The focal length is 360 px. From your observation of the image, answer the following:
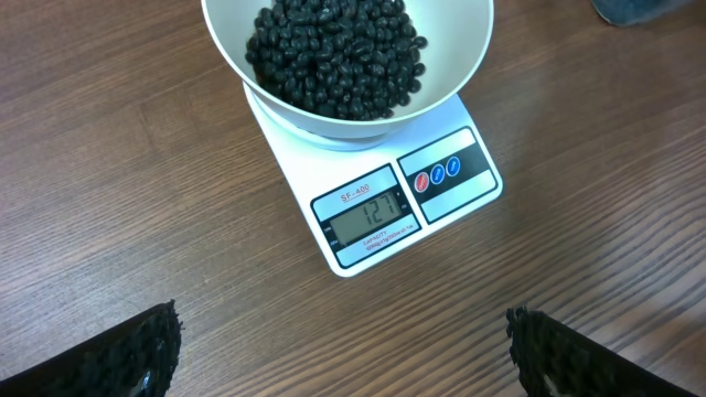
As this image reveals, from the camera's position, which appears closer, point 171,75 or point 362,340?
point 362,340

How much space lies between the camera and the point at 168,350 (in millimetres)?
89

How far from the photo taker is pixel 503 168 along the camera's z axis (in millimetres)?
306

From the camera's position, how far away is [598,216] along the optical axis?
1.009ft

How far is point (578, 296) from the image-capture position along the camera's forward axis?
0.291 m

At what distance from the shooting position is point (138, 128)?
0.276m

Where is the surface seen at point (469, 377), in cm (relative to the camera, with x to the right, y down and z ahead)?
(8.7, 13.5, 26.9)

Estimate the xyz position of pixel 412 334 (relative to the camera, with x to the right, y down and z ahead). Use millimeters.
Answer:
(43, 102, 270)

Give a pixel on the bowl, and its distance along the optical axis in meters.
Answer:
(463, 50), 0.227 meters

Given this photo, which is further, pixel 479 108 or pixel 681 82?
pixel 681 82

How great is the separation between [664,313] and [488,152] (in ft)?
0.670

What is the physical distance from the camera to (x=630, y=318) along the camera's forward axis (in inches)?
11.54

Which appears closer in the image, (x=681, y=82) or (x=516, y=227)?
(x=516, y=227)

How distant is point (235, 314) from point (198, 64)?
0.661 feet

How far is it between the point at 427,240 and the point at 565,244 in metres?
0.120

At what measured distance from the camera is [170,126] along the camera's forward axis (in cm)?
27.9

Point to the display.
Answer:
(367, 215)

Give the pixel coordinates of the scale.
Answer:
(469, 189)

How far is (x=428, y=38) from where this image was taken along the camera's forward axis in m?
0.266

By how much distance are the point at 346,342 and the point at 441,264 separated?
0.094 metres
